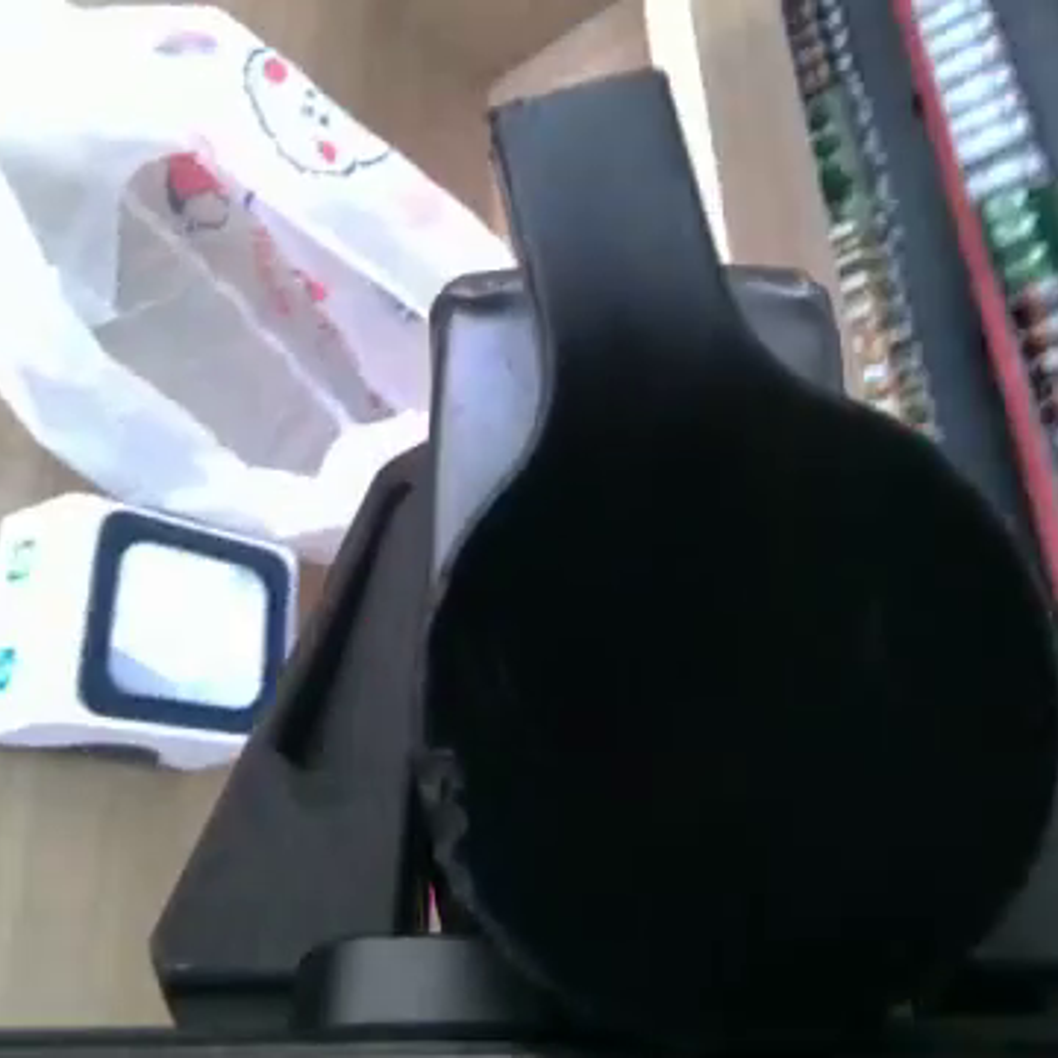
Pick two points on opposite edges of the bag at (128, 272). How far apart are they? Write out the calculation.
True size ≈ 20.4 cm
Edge pixels: (12, 410), (298, 71)
Size in the image = √((298 − 12)² + (410 − 71)²) = 444 px
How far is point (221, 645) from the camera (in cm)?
39.9
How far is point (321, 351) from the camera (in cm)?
57.1
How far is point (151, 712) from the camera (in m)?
0.368
